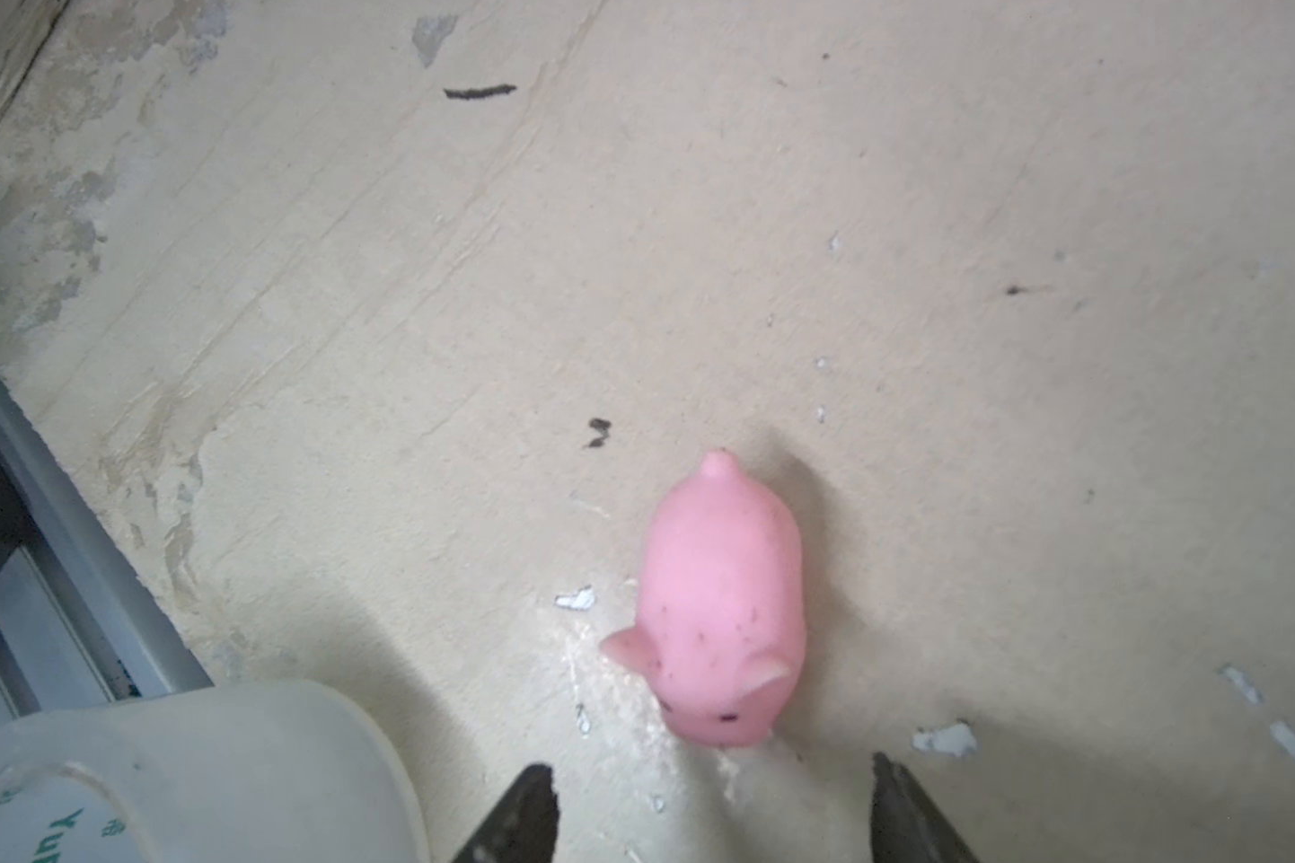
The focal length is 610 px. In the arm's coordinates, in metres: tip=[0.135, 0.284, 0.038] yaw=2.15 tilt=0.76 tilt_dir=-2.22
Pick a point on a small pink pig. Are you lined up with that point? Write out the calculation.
Small pink pig: pixel (725, 607)
Spot straight below the gripper: (749, 766)
Error right in the image ≈ 0.003 m
Error up in the image ≈ 0.029 m
Image right, in the arm's axes = (cos(yaw), sin(yaw)) = (cos(2.15), sin(2.15)) = (-0.547, 0.837)
Image up, in the arm's axes = (-sin(yaw), cos(yaw)) = (-0.837, -0.547)
Move = error right · image right + error up · image up = 0.003 · (-0.547, 0.837) + 0.029 · (-0.837, -0.547) = (-0.026, -0.013) m
Target = tip + move = (0.135, 0.284) + (-0.026, -0.013) = (0.109, 0.271) m
Distance to move = √((-0.026)² + (-0.013)²) = 0.029 m
Lined up (within 0.02 m)? 0.029 ≥ 0.02, so no
